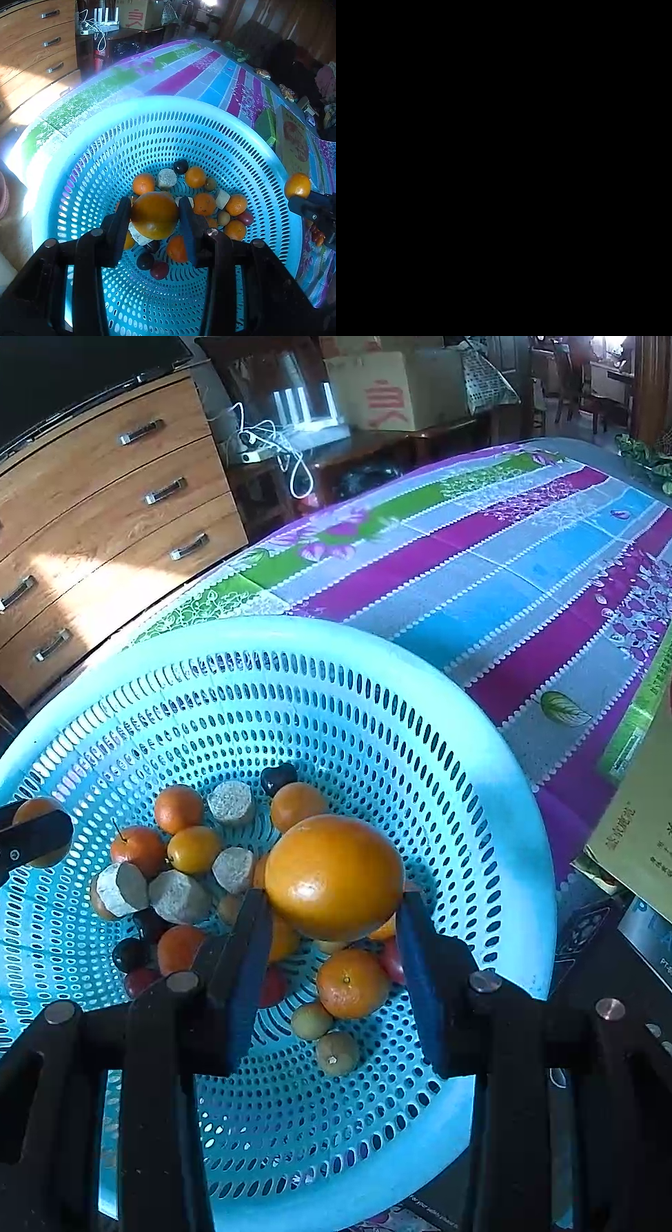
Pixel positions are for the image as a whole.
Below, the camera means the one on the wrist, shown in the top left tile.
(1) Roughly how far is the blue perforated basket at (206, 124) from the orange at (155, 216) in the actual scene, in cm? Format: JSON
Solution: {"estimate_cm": 19.8}
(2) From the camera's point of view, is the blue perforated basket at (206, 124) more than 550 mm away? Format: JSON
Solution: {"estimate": false}
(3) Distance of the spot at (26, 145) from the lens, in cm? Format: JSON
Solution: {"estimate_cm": 22.0}
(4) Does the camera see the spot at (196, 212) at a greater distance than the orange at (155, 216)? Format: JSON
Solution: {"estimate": true}
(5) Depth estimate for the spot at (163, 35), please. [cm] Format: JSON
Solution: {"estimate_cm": 131.9}
